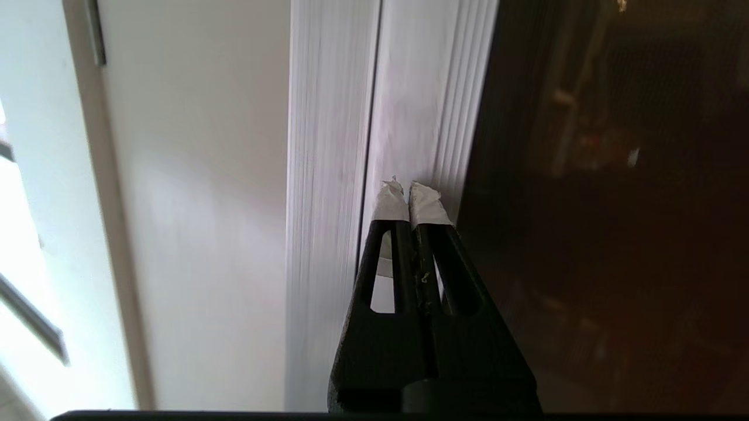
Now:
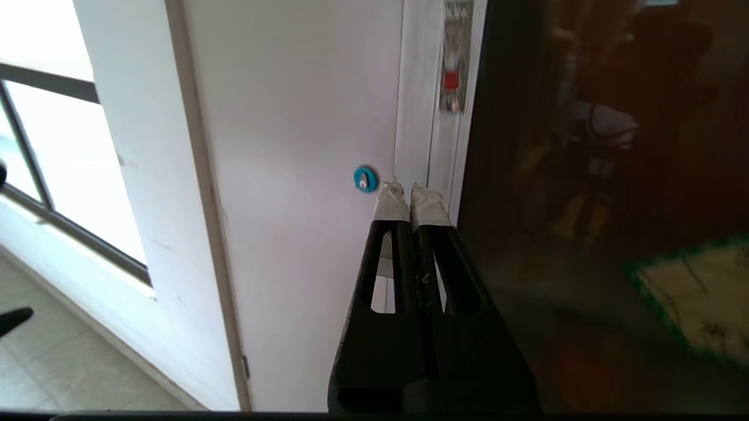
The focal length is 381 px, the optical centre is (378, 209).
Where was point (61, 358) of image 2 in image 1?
out of view
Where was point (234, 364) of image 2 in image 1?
out of view
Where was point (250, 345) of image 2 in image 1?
out of view
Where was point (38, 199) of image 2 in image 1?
out of view
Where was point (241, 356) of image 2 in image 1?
out of view
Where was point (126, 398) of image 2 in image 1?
out of view
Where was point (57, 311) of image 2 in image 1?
out of view
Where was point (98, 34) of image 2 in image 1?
out of view
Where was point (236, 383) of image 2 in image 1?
out of view
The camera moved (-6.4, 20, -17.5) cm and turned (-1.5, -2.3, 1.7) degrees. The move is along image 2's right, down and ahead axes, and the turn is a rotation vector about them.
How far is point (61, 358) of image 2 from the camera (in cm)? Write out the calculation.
In image 1: out of view, so can't triangulate
Depth: about 179.7 cm
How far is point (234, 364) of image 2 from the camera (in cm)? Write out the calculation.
In image 1: out of view, so can't triangulate
Depth: about 118.3 cm
